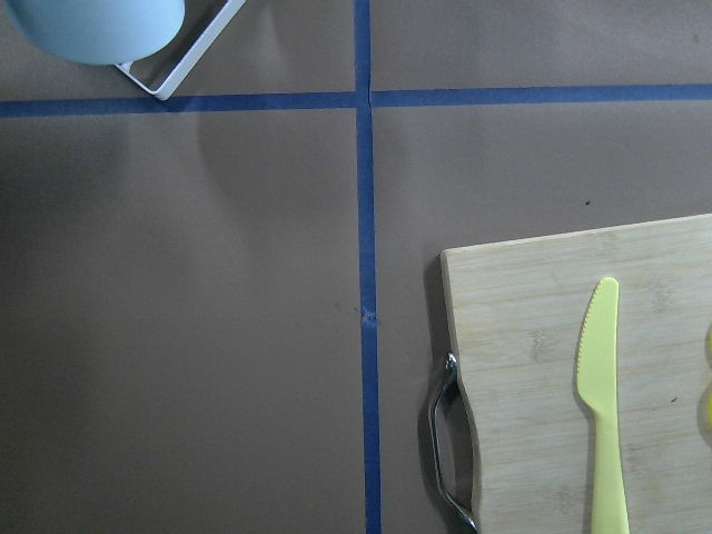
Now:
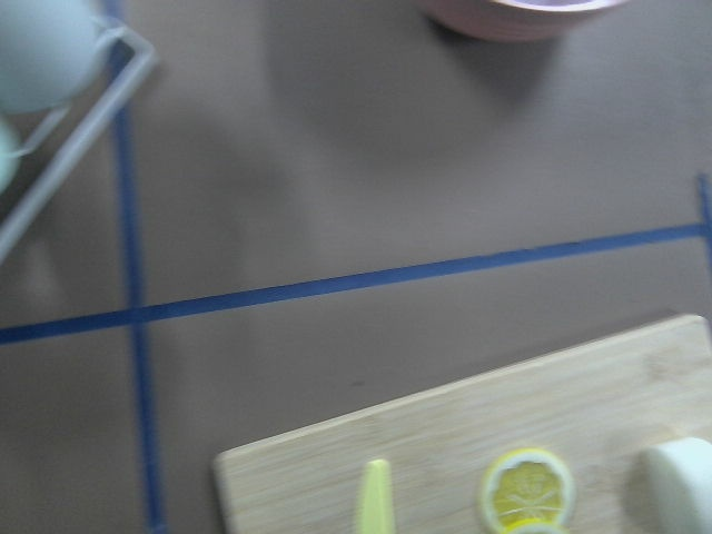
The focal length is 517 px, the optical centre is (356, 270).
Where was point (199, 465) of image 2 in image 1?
[416, 262]
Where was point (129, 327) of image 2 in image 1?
[353, 111]
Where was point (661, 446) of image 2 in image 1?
out of view
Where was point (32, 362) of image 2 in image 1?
[255, 134]
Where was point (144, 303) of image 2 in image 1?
[371, 87]
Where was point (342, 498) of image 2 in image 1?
[568, 312]
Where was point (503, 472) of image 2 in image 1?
out of view
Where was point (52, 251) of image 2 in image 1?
[282, 21]
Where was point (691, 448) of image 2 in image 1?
out of view
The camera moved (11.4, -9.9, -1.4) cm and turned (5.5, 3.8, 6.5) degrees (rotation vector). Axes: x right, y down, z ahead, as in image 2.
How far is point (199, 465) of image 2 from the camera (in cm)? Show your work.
In image 1: (416, 262)
Lens distortion: small
Without the rotation = (416, 262) rotated by (-5.5, -3.8, -6.5) degrees = (383, 307)
Shift in x = 383 - 199 = 184 px
Pixels from centre = 383 - 356 = 27 px
Depth = (focal length * move right - pixels from centre * move ahead) / shift = (517 * 11.4 - 27 * (-1.4)) / 184 = (5893.8 - (-37.8)) / 184 = 5931.6 / 184 = 32.2 cm
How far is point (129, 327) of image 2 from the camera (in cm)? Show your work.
In image 1: (353, 111)
Lens distortion: small
Without the rotation = (353, 111) rotated by (-5.5, -3.8, -6.5) degrees = (304, 167)
Shift in x = 304 - 129 = 175 px
Pixels from centre = 304 - 356 = -52 px
Depth = (focal length * move right - pixels from centre * move ahead) / shift = (517 * 11.4 - (-52) * (-1.4)) / 175 = (5893.8 - 72.8) / 175 = 5821 / 175 = 33.3 cm
